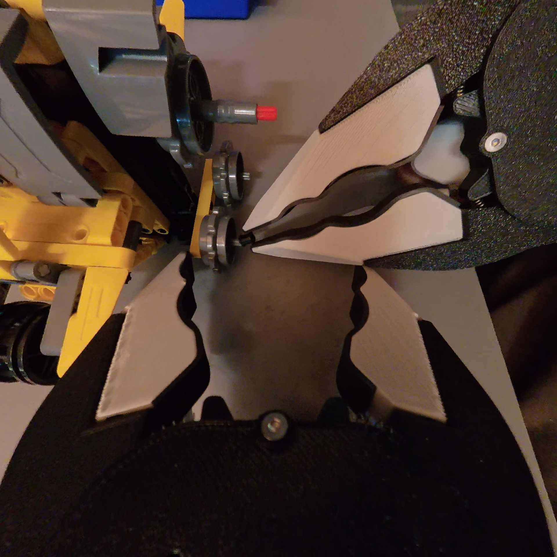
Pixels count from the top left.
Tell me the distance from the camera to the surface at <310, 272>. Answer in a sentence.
The surface at <310, 272> sits about 6.4 inches away.

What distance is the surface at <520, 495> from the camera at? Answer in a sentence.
The surface at <520, 495> sits about 1.8 inches away.

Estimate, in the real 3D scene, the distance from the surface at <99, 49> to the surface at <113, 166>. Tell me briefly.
Around 1.5 inches.

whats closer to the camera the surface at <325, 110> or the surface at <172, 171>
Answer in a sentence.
That's the surface at <172, 171>.

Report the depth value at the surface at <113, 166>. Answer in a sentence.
The surface at <113, 166> sits about 3.6 inches away.

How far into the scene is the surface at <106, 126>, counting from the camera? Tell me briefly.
Depth: 2.9 inches.

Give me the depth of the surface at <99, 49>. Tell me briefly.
Estimated at 2.4 inches.

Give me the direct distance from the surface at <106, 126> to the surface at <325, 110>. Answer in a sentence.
It comes to 7.3 inches.

